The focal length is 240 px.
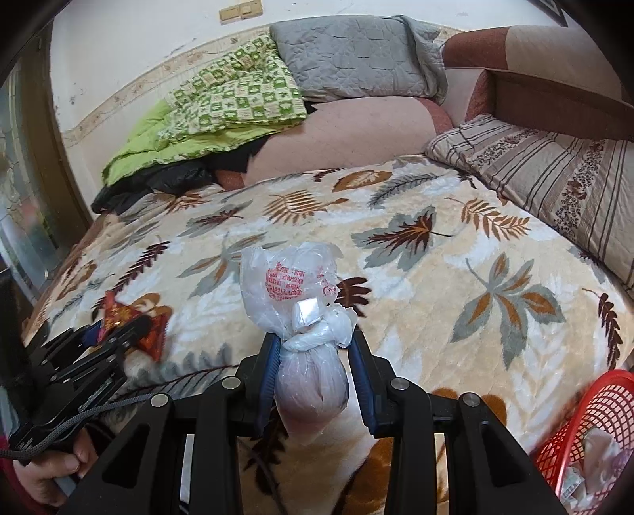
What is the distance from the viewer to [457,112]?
0.584 m

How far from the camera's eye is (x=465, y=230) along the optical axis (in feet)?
1.016

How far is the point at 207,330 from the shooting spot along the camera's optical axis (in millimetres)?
244

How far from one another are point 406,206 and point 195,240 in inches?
15.34

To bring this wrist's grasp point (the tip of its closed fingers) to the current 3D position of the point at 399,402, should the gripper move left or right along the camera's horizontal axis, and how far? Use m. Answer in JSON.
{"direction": "right", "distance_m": 0.027}

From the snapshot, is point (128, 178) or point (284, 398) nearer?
point (284, 398)

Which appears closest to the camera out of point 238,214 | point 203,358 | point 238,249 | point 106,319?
point 106,319

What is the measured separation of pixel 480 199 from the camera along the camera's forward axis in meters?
0.373

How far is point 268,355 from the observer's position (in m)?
0.093

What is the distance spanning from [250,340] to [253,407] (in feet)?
0.548

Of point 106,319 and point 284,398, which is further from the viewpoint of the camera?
point 106,319

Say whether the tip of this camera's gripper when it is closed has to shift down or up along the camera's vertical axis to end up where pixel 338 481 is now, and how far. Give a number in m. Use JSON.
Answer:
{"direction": "down", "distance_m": 0.111}

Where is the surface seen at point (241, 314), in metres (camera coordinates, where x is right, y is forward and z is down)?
(-0.078, 0.258, 0.045)

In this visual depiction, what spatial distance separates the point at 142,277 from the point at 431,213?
50.7cm

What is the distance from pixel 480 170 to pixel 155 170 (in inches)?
34.09

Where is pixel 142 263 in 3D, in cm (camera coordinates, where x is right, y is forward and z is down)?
(-32.8, 38.5, -2.1)

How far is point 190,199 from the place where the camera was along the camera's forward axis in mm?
604

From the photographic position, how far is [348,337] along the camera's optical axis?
11.0 cm

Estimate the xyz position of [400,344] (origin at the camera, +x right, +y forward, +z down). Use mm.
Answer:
(77, 196, 61)

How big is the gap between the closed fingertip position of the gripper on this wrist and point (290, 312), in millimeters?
28

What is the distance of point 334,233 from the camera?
1.192 ft

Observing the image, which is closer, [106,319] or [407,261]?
[106,319]

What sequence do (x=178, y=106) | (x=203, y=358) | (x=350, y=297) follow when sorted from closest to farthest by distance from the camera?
(x=203, y=358) → (x=350, y=297) → (x=178, y=106)

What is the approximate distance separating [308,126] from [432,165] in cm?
36.3

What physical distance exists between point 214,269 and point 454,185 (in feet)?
1.596

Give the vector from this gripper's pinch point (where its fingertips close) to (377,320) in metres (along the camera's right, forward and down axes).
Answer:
(0.060, 0.093, 0.008)

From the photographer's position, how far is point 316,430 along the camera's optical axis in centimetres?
10.5
